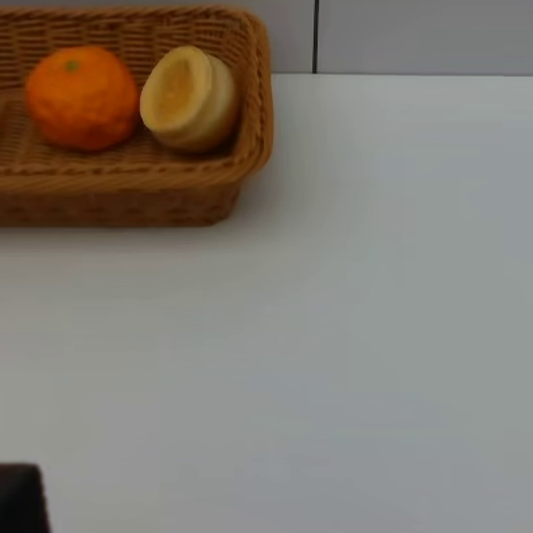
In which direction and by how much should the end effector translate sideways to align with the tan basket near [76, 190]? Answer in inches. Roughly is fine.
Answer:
left by 6
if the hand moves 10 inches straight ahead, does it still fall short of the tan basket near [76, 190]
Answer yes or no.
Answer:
yes
